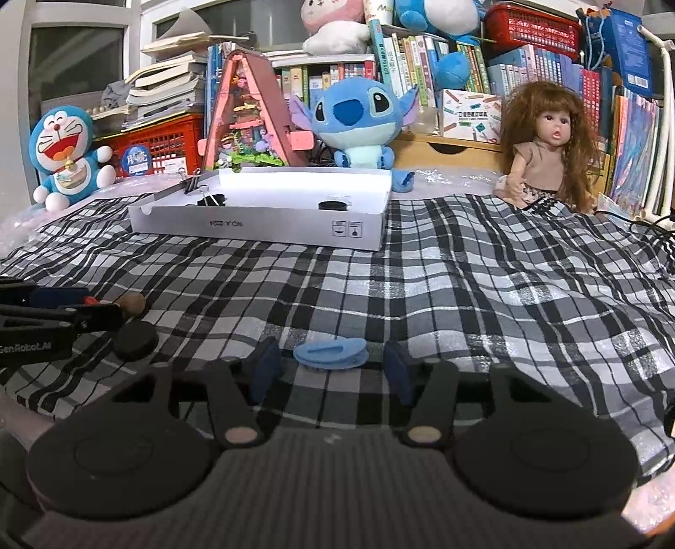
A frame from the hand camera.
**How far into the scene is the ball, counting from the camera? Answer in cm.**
19.1

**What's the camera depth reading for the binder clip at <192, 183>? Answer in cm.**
43.6

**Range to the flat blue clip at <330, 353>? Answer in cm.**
16.2

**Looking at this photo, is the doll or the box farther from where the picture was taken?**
doll

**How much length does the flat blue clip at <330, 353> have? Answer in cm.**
4.1

